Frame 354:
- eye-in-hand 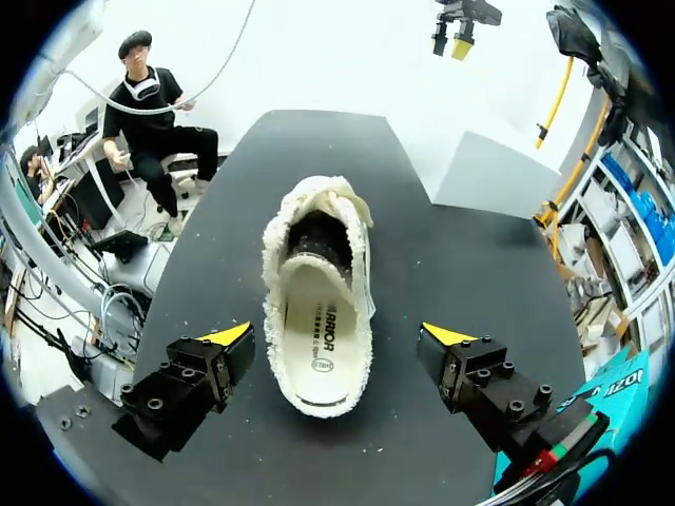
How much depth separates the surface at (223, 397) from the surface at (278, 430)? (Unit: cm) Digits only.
7.4
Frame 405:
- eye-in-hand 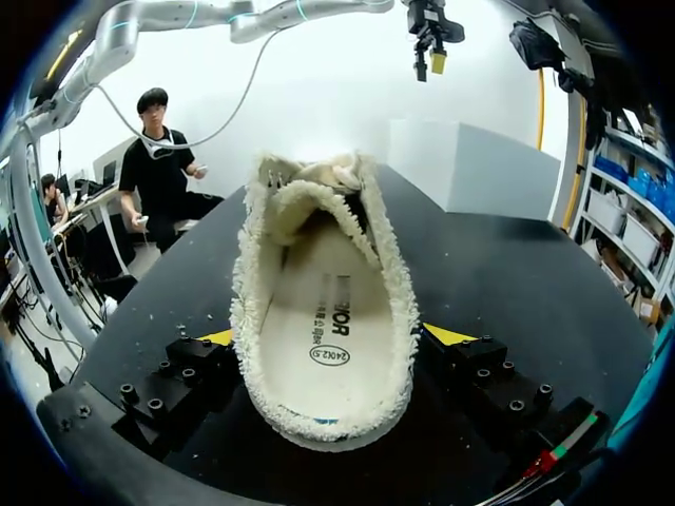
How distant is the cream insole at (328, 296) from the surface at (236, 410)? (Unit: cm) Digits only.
8.4
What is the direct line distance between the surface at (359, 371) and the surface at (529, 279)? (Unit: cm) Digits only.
21.3
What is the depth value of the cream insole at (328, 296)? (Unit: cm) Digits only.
12.1
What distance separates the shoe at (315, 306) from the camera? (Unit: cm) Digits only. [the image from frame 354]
19.1
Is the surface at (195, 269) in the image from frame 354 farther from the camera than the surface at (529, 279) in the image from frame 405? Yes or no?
Yes
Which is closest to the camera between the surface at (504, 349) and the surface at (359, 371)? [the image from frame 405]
surface at (504, 349)
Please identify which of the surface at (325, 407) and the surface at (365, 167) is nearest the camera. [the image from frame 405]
surface at (325, 407)
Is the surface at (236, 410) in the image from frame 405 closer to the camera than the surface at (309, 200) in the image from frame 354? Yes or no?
Yes
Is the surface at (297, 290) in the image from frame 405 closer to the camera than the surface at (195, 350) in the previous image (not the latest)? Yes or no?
No
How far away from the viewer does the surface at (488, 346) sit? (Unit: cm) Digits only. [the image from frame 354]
6.7
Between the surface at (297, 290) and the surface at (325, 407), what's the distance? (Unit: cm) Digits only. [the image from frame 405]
7.1
